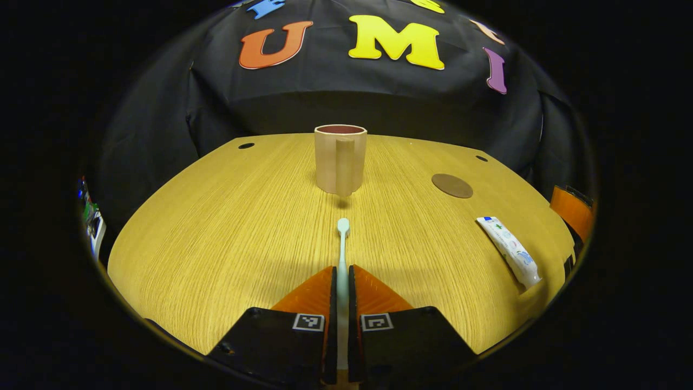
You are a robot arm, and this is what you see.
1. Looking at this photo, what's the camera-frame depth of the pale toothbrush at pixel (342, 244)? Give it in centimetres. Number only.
16.0
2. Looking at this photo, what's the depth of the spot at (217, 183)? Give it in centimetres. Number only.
25.6
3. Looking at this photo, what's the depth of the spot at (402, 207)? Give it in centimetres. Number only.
22.5
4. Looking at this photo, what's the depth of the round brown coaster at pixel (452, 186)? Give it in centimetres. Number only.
27.8
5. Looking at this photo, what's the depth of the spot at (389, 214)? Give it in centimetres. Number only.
21.3
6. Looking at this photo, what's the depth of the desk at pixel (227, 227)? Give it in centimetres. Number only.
17.5
